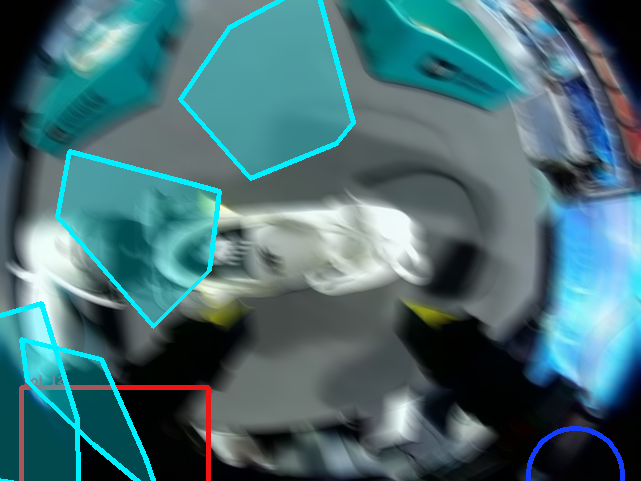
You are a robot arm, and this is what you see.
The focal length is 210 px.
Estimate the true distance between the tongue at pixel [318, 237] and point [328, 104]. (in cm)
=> The 3D distance between the tongue at pixel [318, 237] and point [328, 104] comes to 22.1cm.
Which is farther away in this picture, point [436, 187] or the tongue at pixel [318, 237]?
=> Of the pair point [436, 187] and the tongue at pixel [318, 237], the one farther out is point [436, 187].
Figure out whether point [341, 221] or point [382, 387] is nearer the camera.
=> Weighing point [382, 387] against point [341, 221] for camera distance, the nearer is point [341, 221].
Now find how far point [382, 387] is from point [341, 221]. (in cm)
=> A string stretched from point [341, 221] to point [382, 387] would measure 32.0cm.
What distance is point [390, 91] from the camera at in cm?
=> The depth of point [390, 91] is 31.0cm.
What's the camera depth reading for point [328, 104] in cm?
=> The image puts point [328, 104] at a depth of 28.7cm.
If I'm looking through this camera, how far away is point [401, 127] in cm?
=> The distance from the camera to point [401, 127] is 31.1cm.
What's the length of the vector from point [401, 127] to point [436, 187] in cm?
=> Point [401, 127] and point [436, 187] sit about 11.9cm from each other.
